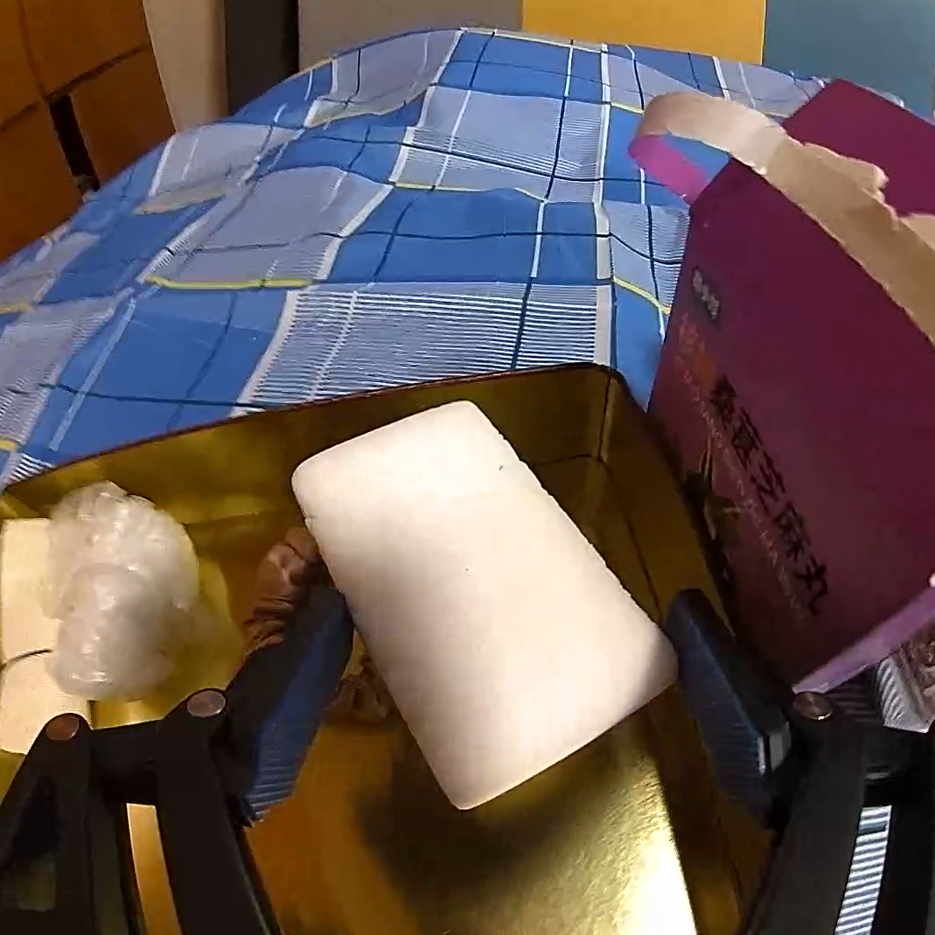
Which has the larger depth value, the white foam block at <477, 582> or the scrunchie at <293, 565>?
The scrunchie is deeper.

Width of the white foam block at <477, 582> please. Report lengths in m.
Something like 0.056 m.

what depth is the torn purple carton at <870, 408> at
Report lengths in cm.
Estimated at 7.4 cm.

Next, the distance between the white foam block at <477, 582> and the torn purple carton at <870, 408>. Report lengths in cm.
Approximately 8.5 cm.

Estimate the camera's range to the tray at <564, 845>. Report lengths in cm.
Around 13.0 cm.

